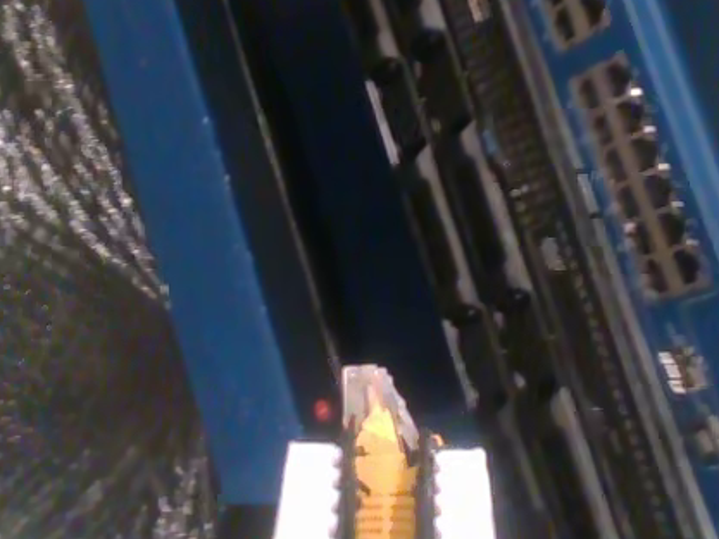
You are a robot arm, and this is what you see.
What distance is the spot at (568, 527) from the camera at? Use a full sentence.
The spot at (568, 527) is at a depth of 409 mm.
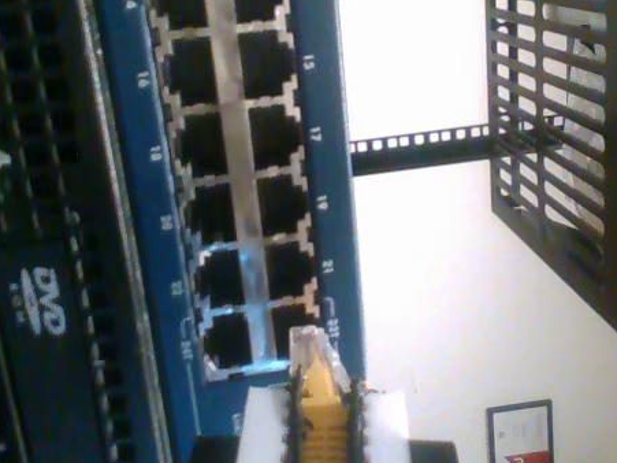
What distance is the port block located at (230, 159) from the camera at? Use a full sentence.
The port block located at (230, 159) is at a depth of 164 mm.
